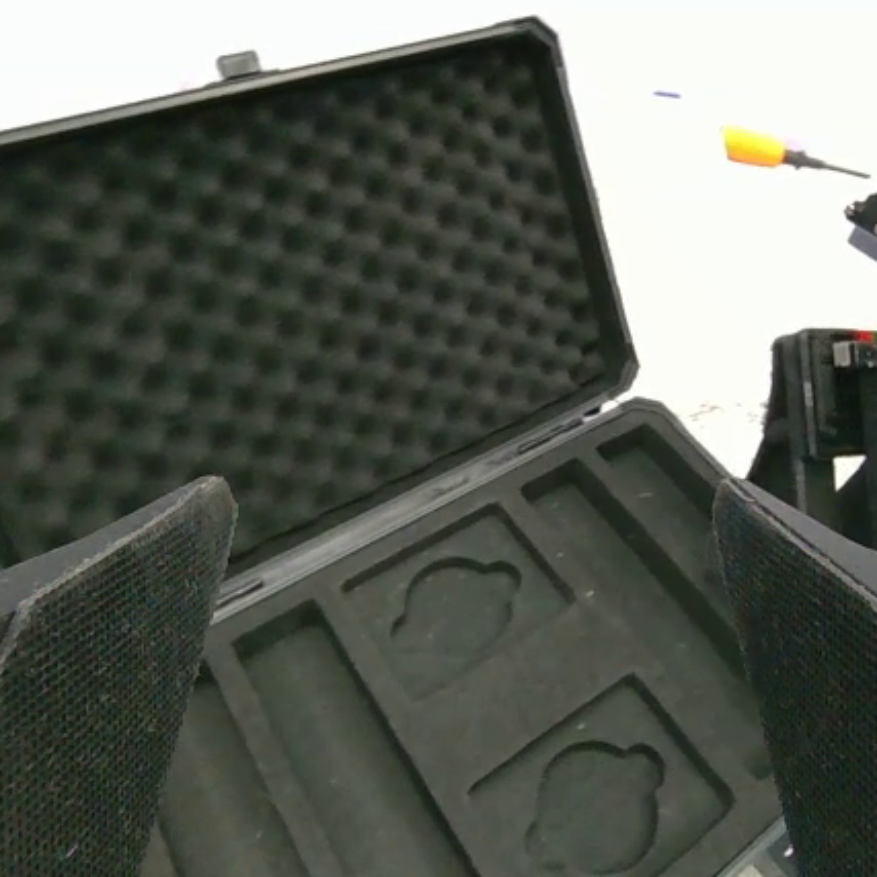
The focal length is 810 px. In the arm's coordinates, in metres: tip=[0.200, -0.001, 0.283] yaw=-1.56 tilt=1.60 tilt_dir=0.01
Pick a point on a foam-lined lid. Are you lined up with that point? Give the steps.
Foam-lined lid: pixel (317, 286)
Going straight down, the gripper lands at: (419, 824)
Offset right in the image ≈ -0.072 m
Offset up in the image ≈ 0.230 m
Image right, in the arm's axes = (cos(yaw), sin(yaw)) = (cos(-1.56), sin(-1.56)) = (0.011, -1.000)
Image up, in the arm's axes = (-sin(yaw), cos(yaw)) = (1.000, 0.011)
Move = offset right × image right + offset up × image up = -0.072 × (0.011, -1.000) + 0.230 × (1.000, 0.011) = (0.229, 0.075) m
Goal = tip + move = (0.200, -0.001) + (0.229, 0.075) = (0.429, 0.074) m
Length of the move = √(0.229² + 0.075²) = 0.241 m
Lined up (within 0.02 m)? 0.241 ≥ 0.02, so no
